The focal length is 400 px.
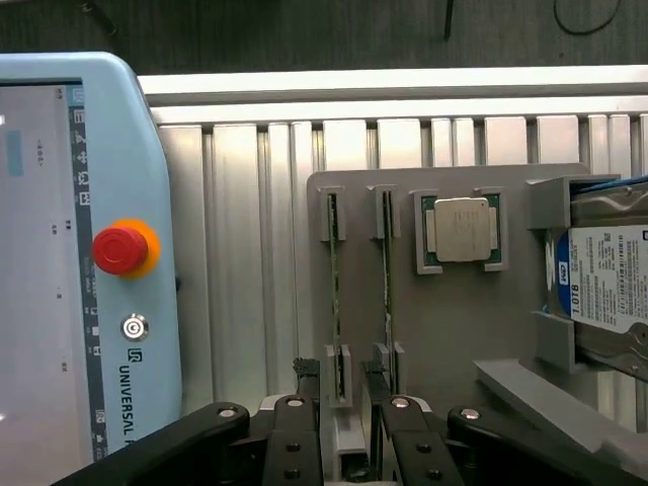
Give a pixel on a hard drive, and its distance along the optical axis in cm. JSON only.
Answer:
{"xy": [608, 288], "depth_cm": 22.4}

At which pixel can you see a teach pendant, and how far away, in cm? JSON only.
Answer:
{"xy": [91, 273], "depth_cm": 25.1}

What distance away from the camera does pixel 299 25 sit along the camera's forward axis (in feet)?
3.72

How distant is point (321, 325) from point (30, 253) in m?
0.20

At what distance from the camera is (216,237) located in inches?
11.37

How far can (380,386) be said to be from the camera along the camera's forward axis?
12.5cm

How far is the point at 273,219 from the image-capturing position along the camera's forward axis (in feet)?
0.95

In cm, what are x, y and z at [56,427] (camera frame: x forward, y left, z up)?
(25.8, 17.5, -11.8)

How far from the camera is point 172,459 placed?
81 mm

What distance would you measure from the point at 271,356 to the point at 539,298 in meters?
0.20

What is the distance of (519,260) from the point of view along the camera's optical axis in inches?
11.34

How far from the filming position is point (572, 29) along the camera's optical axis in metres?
1.17

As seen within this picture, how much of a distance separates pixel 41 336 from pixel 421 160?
0.29 m

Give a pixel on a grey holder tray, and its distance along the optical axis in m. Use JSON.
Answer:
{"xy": [446, 333], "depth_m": 0.286}

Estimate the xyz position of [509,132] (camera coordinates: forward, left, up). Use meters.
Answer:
(0.294, -0.139, 0.086)

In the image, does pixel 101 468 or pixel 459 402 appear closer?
pixel 101 468

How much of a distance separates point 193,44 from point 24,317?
108.2 cm

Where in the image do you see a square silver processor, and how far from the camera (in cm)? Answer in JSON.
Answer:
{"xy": [462, 230], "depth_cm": 27.2}

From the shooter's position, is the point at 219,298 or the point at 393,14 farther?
the point at 393,14

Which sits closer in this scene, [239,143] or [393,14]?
[239,143]

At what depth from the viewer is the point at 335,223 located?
0.26m
